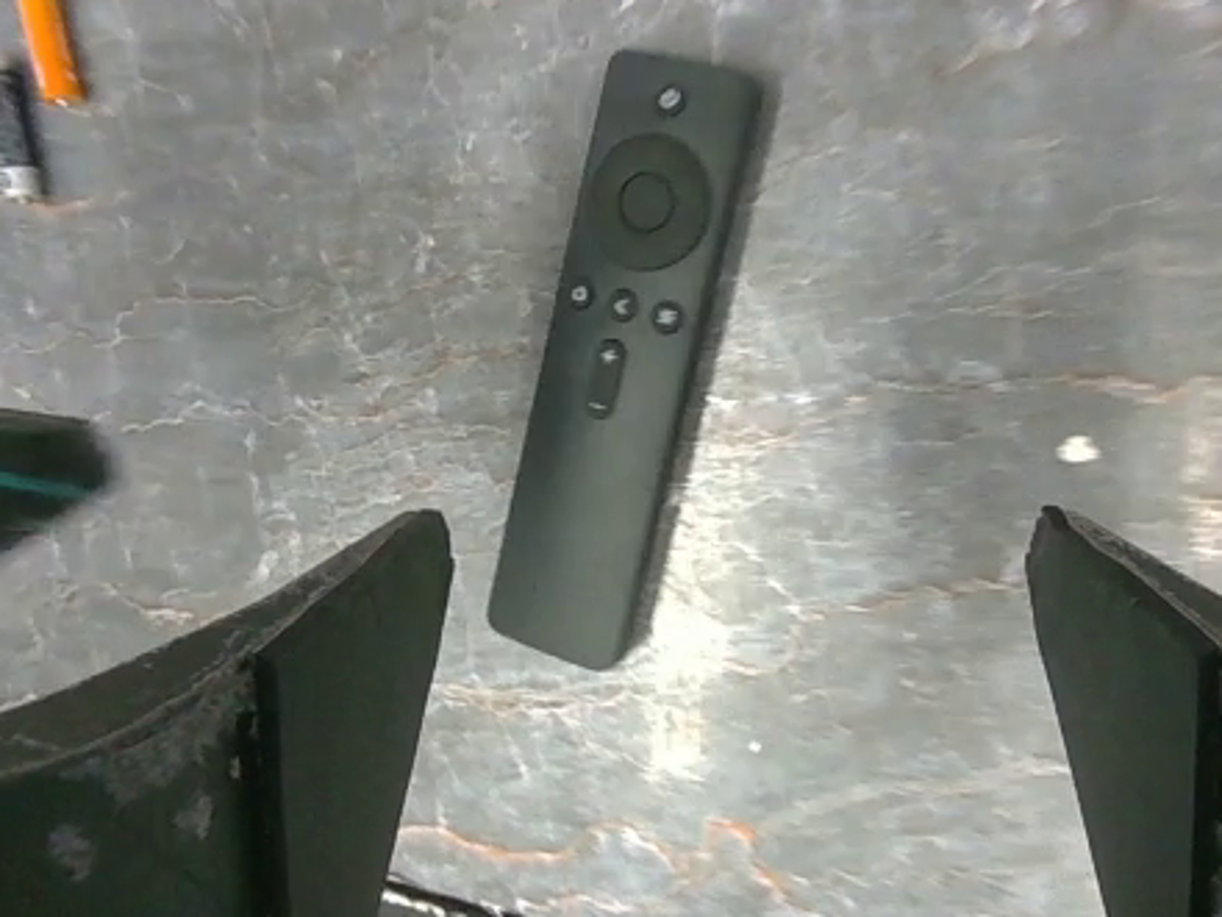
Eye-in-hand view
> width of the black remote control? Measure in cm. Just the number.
3.8
